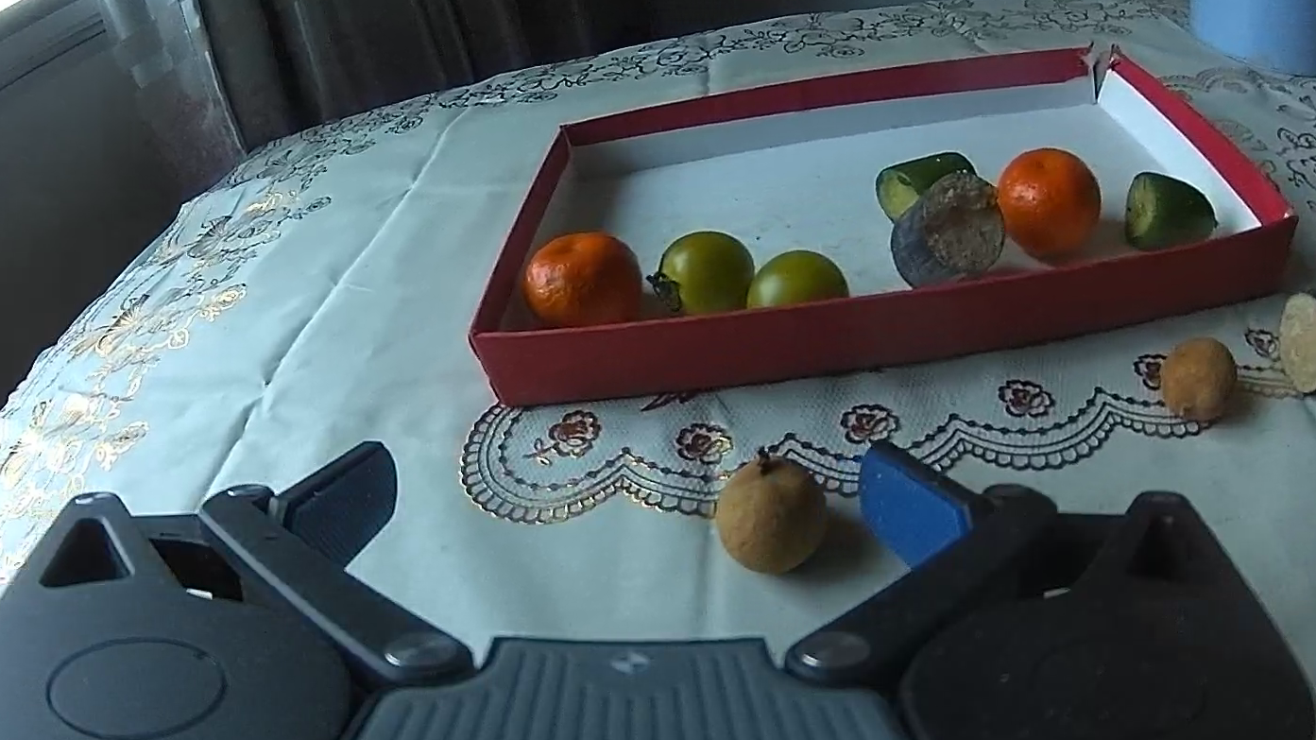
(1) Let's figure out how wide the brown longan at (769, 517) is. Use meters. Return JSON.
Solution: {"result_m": 0.029}
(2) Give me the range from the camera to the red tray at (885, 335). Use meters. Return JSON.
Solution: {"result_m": 0.212}
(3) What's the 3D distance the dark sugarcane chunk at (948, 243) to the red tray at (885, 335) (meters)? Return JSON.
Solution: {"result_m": 0.042}
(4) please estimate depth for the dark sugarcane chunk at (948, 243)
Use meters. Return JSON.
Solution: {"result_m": 0.222}
